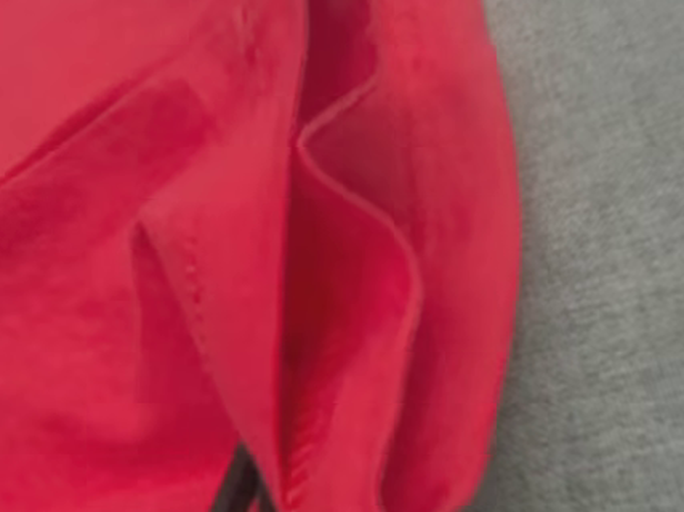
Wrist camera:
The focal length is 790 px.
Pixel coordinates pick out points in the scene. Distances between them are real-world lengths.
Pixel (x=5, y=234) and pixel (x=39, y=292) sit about 1.2cm from each other.
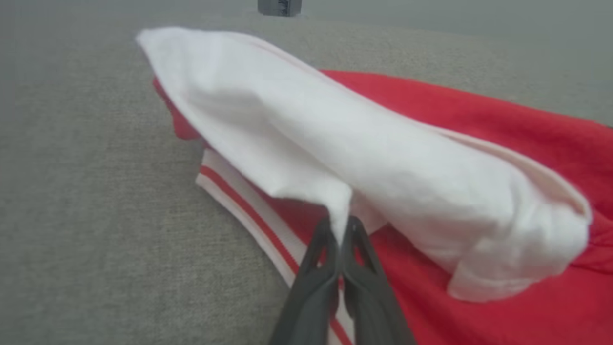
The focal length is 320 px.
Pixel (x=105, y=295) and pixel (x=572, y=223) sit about 14.4cm from each other.
